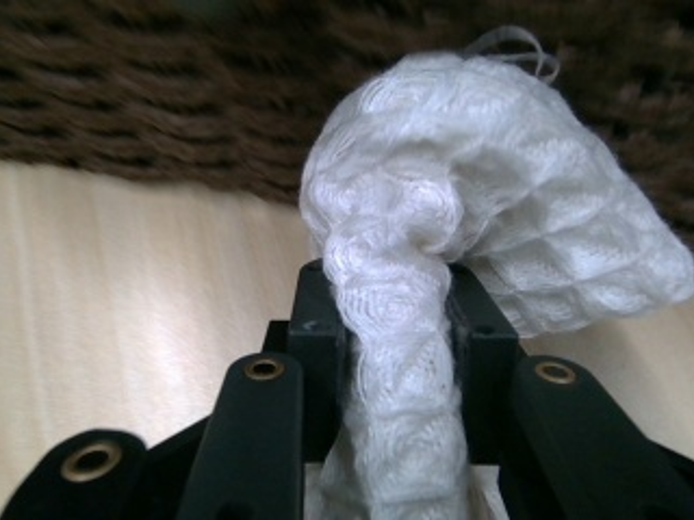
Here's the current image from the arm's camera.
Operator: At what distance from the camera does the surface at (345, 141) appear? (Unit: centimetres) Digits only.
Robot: 7.3
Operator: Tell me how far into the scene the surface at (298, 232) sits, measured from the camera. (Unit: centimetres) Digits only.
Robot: 15.0
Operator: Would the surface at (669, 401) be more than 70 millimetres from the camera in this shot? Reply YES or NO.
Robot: YES
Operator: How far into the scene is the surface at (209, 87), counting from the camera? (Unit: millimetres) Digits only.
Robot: 104
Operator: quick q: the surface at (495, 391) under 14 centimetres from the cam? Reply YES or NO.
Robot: YES
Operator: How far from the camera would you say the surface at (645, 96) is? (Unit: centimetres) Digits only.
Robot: 8.7
